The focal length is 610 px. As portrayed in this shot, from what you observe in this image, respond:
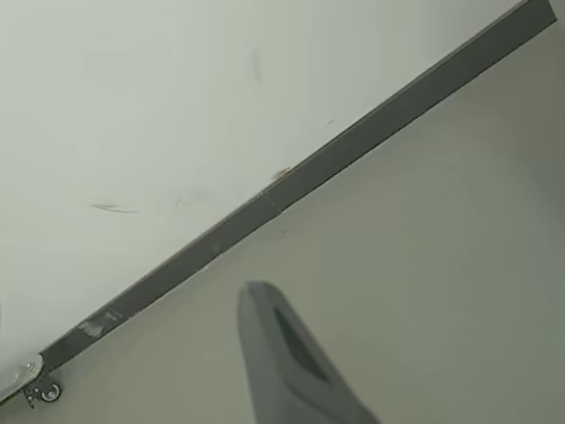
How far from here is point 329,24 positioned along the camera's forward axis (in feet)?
2.31

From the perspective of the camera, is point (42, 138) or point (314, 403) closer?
point (314, 403)

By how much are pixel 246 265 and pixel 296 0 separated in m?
0.32

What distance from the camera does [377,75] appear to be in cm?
75.7

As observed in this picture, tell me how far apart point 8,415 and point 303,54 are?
75.7 centimetres

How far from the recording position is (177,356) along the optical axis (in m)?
0.81

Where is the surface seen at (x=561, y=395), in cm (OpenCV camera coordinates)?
(20.6, 14.1, 53.4)

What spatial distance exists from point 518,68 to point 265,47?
0.26 metres

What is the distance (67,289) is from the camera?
86.5 cm

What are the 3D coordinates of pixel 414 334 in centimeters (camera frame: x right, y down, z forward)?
(12.0, 11.7, 63.5)

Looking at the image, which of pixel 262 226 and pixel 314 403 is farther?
pixel 262 226

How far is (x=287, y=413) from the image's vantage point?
0.289 ft

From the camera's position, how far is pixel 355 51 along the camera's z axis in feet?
2.40

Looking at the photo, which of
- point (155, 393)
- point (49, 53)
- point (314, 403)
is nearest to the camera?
point (314, 403)

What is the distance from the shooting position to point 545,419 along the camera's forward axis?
1.732 ft

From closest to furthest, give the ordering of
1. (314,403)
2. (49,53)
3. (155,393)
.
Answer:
(314,403), (49,53), (155,393)

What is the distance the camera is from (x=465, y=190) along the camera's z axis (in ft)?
2.31

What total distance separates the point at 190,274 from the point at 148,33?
0.36m

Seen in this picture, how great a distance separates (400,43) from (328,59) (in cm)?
7.4

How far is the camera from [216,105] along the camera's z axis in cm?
73.1

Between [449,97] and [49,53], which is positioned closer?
[49,53]

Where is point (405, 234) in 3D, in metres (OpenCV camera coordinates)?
(0.123, 0.026, 0.714)

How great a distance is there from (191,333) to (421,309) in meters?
0.30
